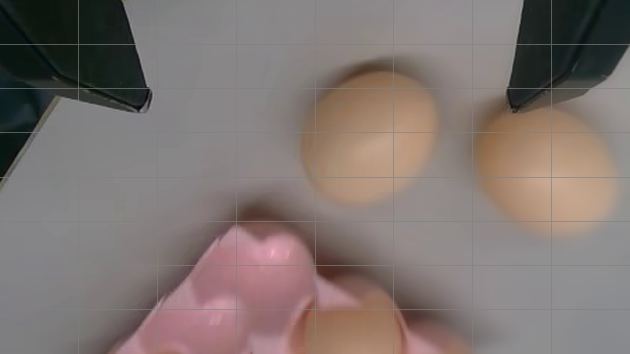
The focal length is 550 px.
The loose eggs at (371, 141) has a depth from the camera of sixteen centimetres.
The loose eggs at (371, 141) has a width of five centimetres.
